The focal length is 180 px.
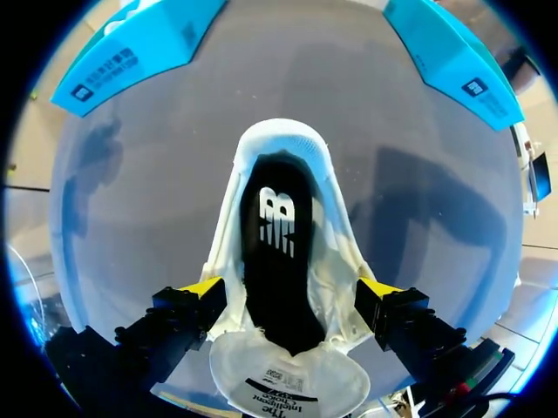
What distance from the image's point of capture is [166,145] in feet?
0.59

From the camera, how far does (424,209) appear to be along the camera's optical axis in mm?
202

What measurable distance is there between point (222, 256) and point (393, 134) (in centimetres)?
24.0

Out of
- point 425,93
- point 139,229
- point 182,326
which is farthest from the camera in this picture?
point 425,93

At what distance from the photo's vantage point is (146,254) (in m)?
0.18

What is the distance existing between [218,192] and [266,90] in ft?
0.46

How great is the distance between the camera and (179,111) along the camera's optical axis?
0.596ft

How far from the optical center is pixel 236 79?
18.6cm

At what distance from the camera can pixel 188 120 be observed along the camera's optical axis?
18.3 centimetres

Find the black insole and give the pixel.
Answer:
(277, 252)

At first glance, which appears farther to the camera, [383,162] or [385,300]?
[383,162]

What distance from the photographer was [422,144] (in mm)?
202

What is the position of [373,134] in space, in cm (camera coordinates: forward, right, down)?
(19.7, 10.3, -9.9)

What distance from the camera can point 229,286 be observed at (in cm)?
11.5

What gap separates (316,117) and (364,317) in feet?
0.67

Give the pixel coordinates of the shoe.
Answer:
(288, 148)

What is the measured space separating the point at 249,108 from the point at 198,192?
0.376 ft

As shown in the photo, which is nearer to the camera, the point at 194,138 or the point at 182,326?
the point at 182,326

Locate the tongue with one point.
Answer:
(288, 379)

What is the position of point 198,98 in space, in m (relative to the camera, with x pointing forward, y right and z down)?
(0.183, -0.122, -0.152)
